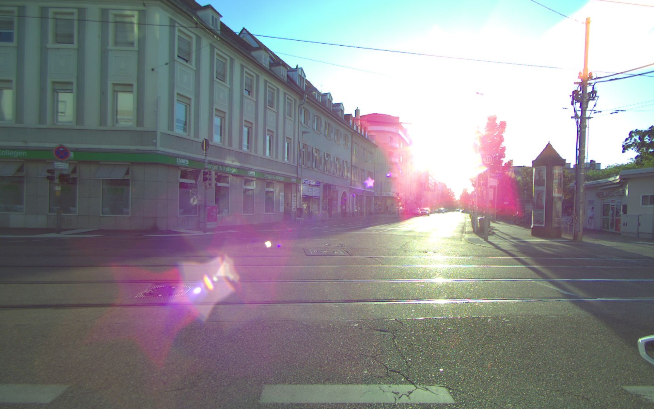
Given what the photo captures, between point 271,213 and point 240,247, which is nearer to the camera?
point 240,247

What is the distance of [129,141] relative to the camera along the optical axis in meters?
16.6

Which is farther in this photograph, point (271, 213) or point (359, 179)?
point (359, 179)

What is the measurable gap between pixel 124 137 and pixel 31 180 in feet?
16.2

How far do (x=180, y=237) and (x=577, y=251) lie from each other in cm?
1402

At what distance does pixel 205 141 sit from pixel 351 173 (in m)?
30.2

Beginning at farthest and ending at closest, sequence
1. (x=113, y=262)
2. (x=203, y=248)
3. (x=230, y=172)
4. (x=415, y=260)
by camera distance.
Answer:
(x=230, y=172)
(x=203, y=248)
(x=415, y=260)
(x=113, y=262)

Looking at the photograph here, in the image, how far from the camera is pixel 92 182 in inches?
653

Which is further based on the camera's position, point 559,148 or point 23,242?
point 559,148

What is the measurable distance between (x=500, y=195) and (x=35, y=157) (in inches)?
2156

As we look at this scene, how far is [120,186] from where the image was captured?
16.7m

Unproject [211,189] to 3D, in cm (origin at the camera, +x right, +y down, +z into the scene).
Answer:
(-721, -104, 2049)

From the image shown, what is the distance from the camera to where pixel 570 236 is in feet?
54.3

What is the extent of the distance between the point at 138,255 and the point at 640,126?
44.0m

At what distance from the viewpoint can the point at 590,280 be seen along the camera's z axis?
21.1 ft

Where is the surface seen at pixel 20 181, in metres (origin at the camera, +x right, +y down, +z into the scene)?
(-15.38, -1.24, 16.68)

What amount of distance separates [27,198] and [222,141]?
10.1 metres

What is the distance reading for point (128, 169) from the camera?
1667 centimetres

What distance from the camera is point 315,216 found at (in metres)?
34.8

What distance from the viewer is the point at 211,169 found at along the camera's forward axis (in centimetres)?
1727

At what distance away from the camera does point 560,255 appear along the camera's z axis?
30.9ft

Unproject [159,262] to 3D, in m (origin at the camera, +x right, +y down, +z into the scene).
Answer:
(-3.72, 1.17, 7.34)

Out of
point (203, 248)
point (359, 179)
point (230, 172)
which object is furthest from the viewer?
point (359, 179)
